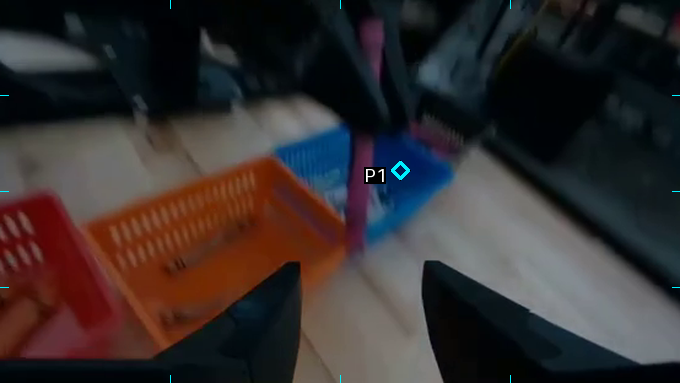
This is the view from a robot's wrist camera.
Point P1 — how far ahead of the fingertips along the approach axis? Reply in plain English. The forward offset of point P1 from the gripper's fingertips along the tool axis is 31.3 cm.
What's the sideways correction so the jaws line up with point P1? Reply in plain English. The side-to-side move that centers the gripper on point P1 is 6.9 cm right.
